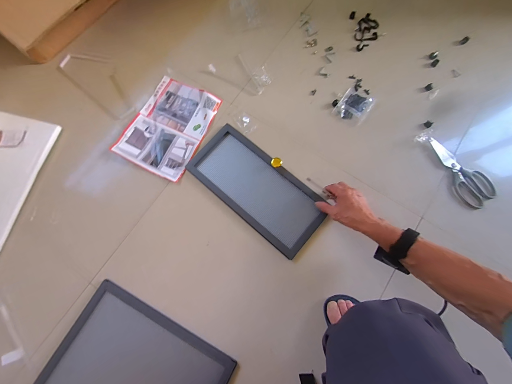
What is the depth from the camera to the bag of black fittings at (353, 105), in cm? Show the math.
Edges: (363, 93), (344, 120)
True size parallel to the image plane ≈ 9.3 cm
Apparent size = √((363 − 344)² + (120 − 93)²) = 33 px
Focal length ≈ 220 px
Depth = focal length × true size ÷ apparent size = 220 × 9.3 ÷ 33 = 62.0 cm
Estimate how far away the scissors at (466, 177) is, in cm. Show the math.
Edges: (428, 138), (490, 200)
True size parallel to the image plane ≈ 22.9 cm
Apparent size = √((490 − 428)² + (200 − 138)²) = 88 px
Depth = focal length × true size ÷ apparent size = 220 × 22.9 ÷ 88 = 57.2 cm
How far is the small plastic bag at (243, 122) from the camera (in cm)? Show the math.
Edges: (238, 112), (251, 132)
True size parallel to the image plane ≈ 6.6 cm
Apparent size = √((251 − 238)² + (132 − 112)²) = 24 px
Depth = focal length × true size ÷ apparent size = 220 × 6.6 ÷ 24 = 60.5 cm
